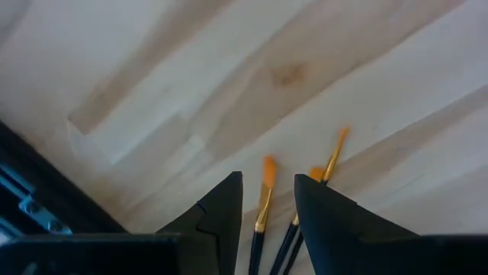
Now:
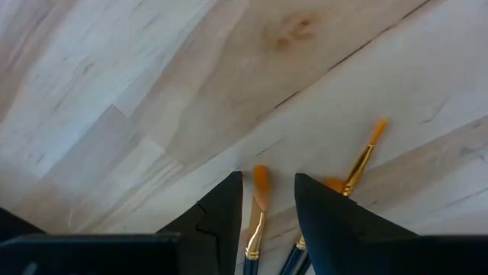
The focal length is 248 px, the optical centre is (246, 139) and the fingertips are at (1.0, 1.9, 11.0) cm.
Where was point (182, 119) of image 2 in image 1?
[219, 124]
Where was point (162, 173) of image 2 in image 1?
[201, 161]
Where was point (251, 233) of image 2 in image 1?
[260, 211]
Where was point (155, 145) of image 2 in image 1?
[200, 141]
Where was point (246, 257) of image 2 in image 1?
[255, 232]
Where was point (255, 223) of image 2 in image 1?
[265, 200]
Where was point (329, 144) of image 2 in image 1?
[313, 143]
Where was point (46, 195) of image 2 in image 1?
[112, 177]
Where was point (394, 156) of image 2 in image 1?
[355, 154]
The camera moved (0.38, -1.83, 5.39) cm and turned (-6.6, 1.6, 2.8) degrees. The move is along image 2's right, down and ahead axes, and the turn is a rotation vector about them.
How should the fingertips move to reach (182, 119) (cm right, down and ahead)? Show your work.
Match in image 1: (219, 124)
Lens distortion: small
Corrected for the turn = (219, 124) rotated by (6.6, -1.6, -2.8) degrees = (210, 96)
Parallax in x = 210 − 182 = 28 px
Pixels from centre = 210 − 246 = -36 px
Depth = (focal length × move right − pixels from centre × move ahead) ÷ parallax = (248 × 0.38 − (-36) × 5.39) ÷ 28 = (94.24 − (-194.04)) ÷ 28 = 288.28 ÷ 28 = 10.3 cm
Right of the camera = (x − centre x) × depth ÷ focal length = (182 − 246) × 10.3 ÷ 248 = -2.7 cm
Down from the camera = (y − centre y) × depth ÷ focal length = (119 − 139) × 10.3 ÷ 248 = -0.8 cm
From the fingertips = (right, down, depth) − fingertips = (-2.7, -0.8, 10.3) − (1.0, 1.9, 11.0) = (-3.7, -2.7, -0.7) cm
If I closed now, would that point be between the fingertips? no
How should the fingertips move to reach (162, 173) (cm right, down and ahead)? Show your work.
Match in image 1: (201, 161)
Lens distortion: small
Corrected for the turn = (201, 161) rotated by (6.6, -1.6, -2.8) degrees = (194, 135)
Parallax in y = 135 − 173 = -38 px
Pixels from centre = 135 − 139 = -4 px
Depth = (focal length × move down − pixels from centre × move ahead) ÷ parallax = (248 × (-1.83) − (-4) × 5.39) ÷ (-38) = (-453.84 − (-21.56)) ÷ (-38) = -432.28 ÷ (-38) = 11.4 cm
Right of the camera = (x − centre x) × depth ÷ focal length = (162 − 246) × 11.4 ÷ 248 = -3.9 cm
Down from the camera = (y − centre y) × depth ÷ focal length = (173 − 139) × 11.4 ÷ 248 = 1.6 cm
From the fingertips = (right, down, depth) − fingertips = (-3.9, 1.6, 11.4) − (1.0, 1.9, 11.0) = (-4.9, -0.3, 0.4) cm
If I closed now, would that point be between the fingertips? maybe
